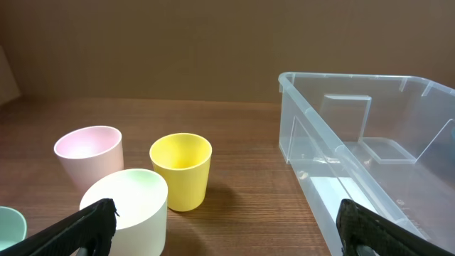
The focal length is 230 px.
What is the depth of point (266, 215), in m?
0.306
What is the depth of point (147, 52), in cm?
56.2
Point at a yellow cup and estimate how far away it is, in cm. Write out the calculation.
Position in the image: (180, 151)
Endpoints: (174, 133), (198, 206)
Size in pixels = sqrt((198 - 174)^2 + (206 - 133)^2) = 77 px
Actual size: about 10.2 cm
Depth = focal length * actual size / size in pixels = 230 * 10.2 / 77 = 30.5 cm
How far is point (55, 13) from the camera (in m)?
0.520
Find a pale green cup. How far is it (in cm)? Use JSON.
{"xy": [13, 223], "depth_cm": 24.1}
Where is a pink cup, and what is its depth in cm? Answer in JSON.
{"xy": [87, 149], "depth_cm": 31.6}
